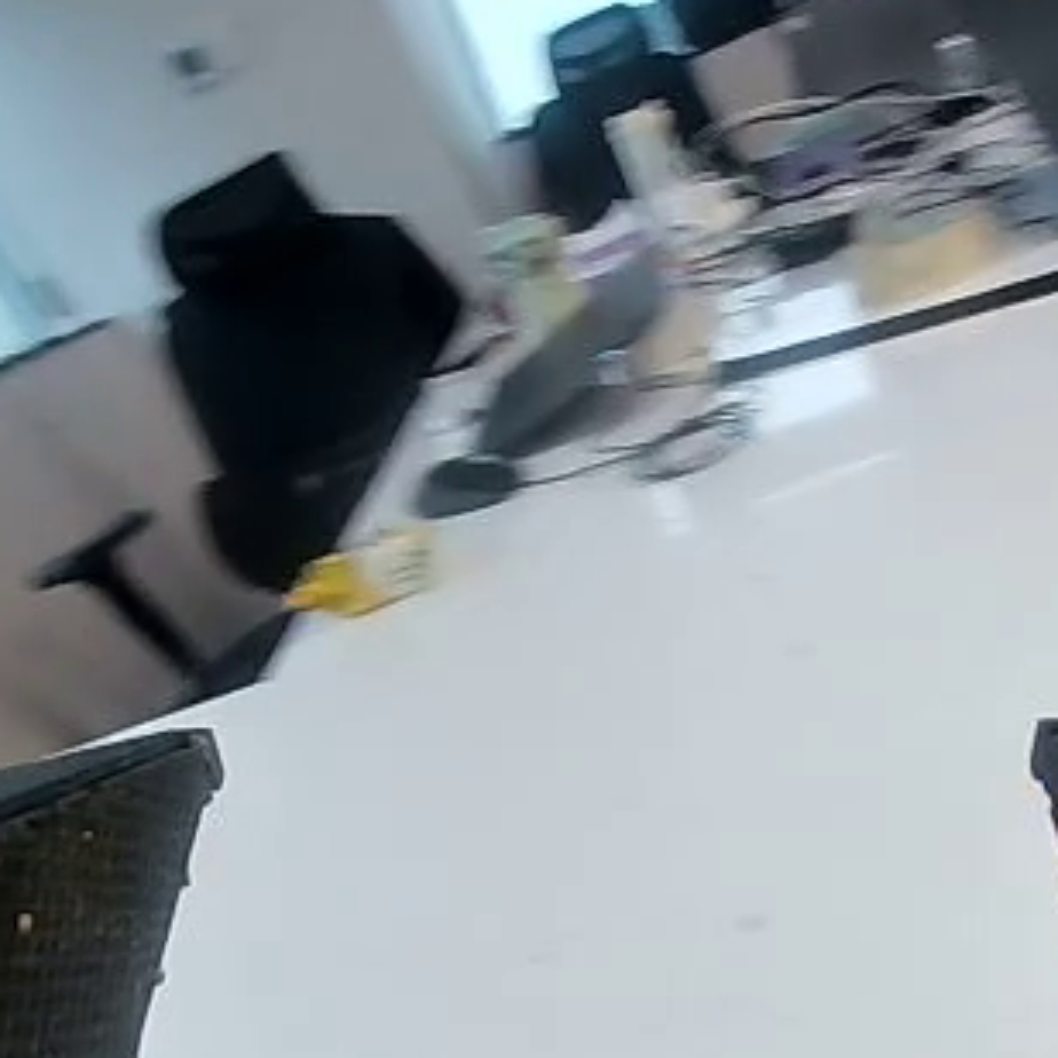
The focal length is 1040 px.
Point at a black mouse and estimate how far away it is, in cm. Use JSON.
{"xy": [468, 482], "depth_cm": 80.1}
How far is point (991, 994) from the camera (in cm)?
27.6
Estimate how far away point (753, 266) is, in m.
1.13
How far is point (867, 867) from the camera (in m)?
0.33
